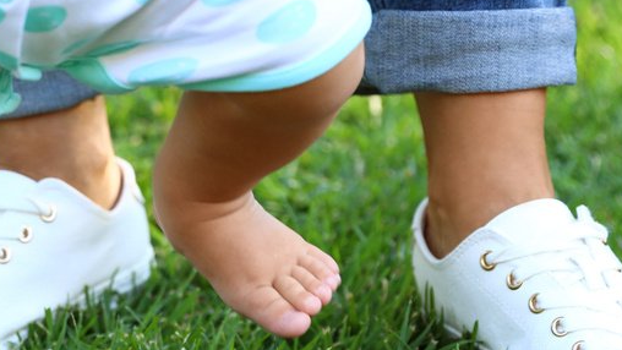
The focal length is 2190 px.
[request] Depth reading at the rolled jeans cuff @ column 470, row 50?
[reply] 1.31 m
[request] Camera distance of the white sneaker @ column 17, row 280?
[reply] 1.37 m
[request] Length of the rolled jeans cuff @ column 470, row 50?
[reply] 0.12 m
